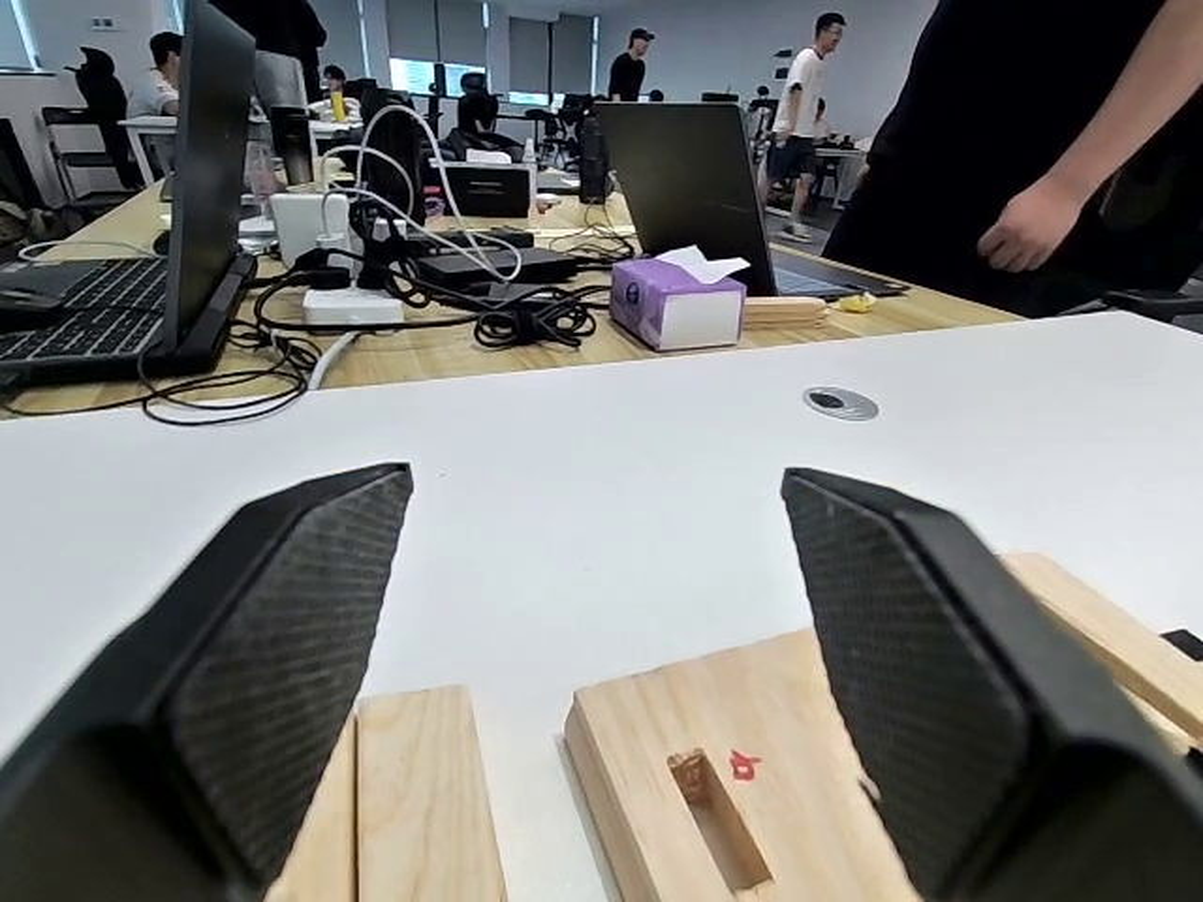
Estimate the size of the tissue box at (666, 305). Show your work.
Actual span ≈ 14.7 cm
Endpoints: (611, 302), (740, 311)
Span in pixels = √((740 - 611)² + (311 - 302)²) = 129 px
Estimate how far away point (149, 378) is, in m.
0.443
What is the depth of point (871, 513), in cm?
7.2
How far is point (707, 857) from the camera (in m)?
0.152
